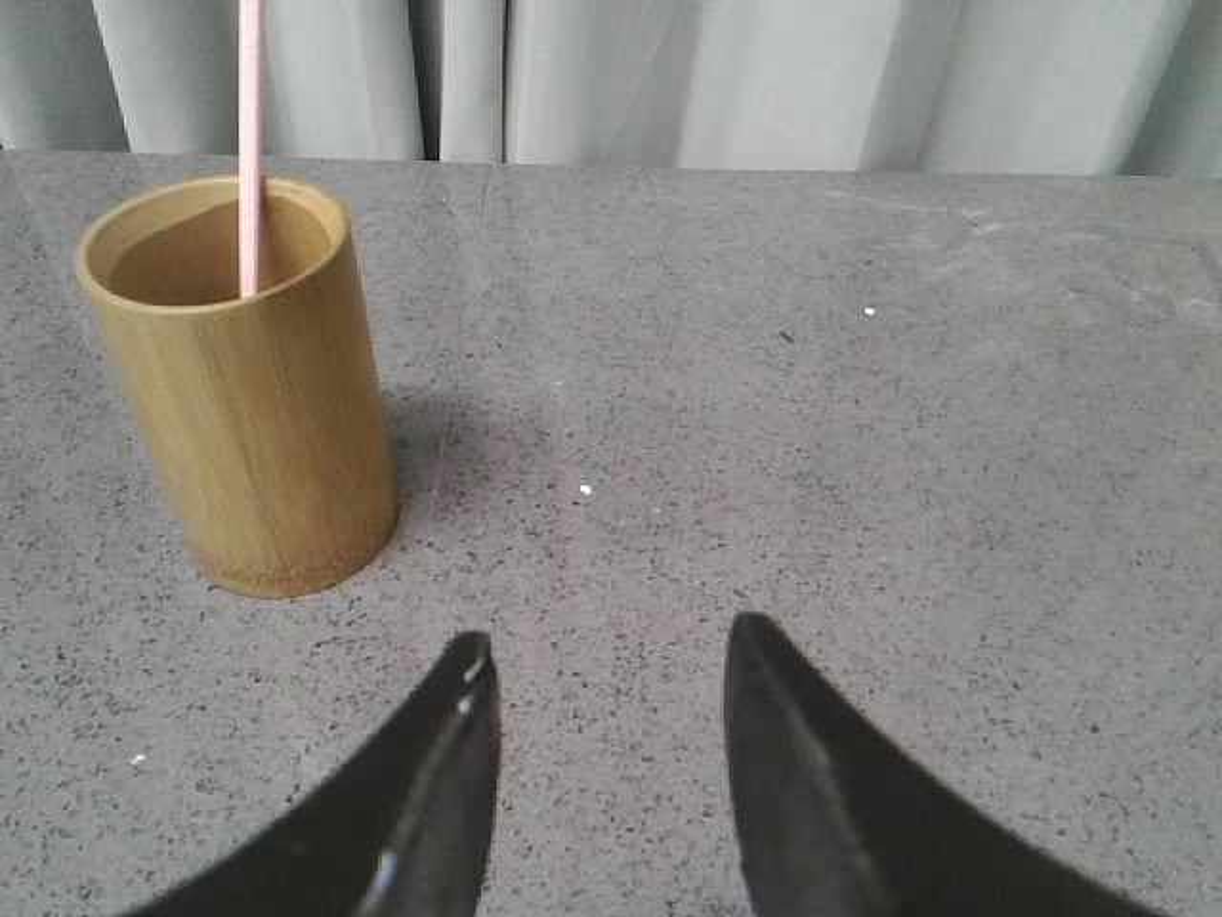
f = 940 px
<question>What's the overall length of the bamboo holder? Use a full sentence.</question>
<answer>At full length, the bamboo holder measures close to 14.6 cm.</answer>
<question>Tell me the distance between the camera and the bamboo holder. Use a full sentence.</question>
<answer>From the lens, the bamboo holder is about 27.9 cm away.</answer>
